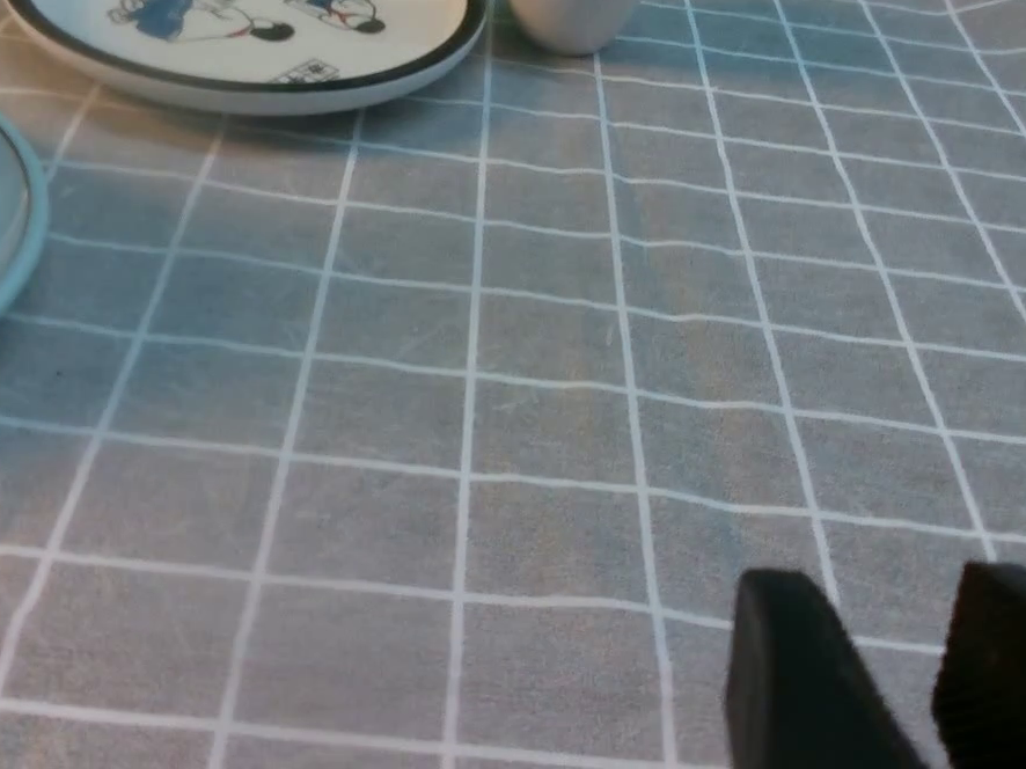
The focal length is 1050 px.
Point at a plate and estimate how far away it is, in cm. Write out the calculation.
Position in the image: (222, 23)
Edge pixels: (20, 24), (482, 24)
Size in pixels = 482 - 20 = 462 px
True size: about 17.2 cm
Depth = focal length * true size / size in pixels = 1050 * 17.2 / 462 = 39.1 cm
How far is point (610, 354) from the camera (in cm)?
33.0
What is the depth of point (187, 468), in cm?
27.4
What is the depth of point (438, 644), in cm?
24.7
